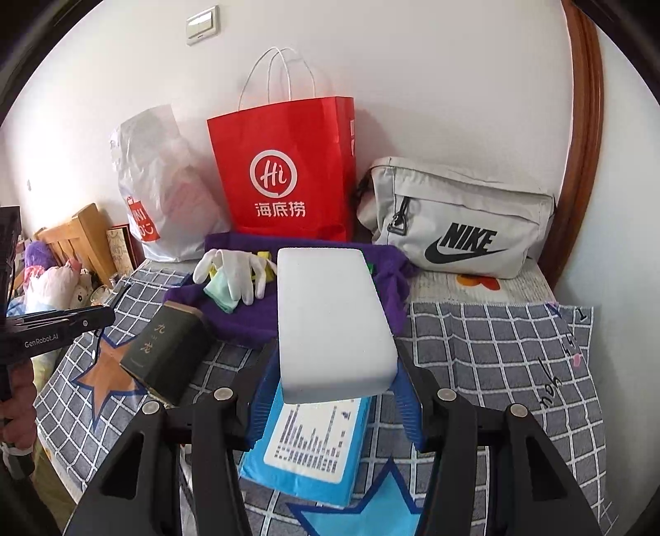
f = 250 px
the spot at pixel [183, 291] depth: 35 centimetres.
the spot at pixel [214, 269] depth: 39 centimetres.
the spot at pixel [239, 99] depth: 39 centimetres.
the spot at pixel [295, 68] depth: 35 centimetres.
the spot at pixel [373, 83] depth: 35 centimetres.
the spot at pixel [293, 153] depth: 35 centimetres.
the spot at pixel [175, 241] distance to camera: 42 centimetres.
